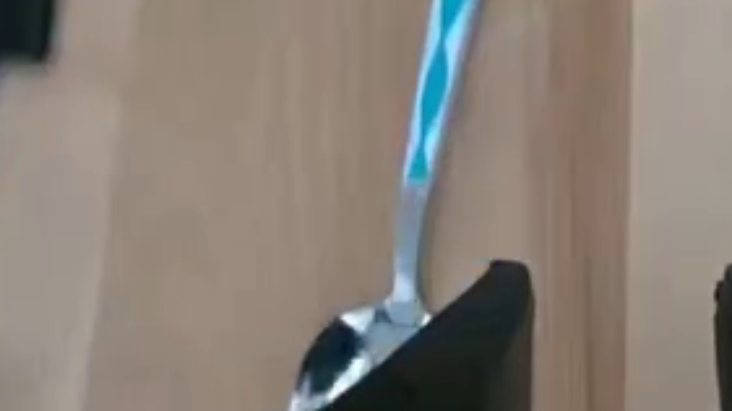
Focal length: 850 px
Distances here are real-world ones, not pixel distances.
how far away is point (478, 157) from point (616, 355)

around 5.8cm

Looking at this photo, what's the depth of point (35, 407)?

around 24.8cm

I'd like the distance from the camera to point (616, 355).

around 18.6cm

Can you measure point (636, 27) to point (543, 68)?

around 2.5cm

What's the camera's distance to point (543, 68)?

around 20.2cm

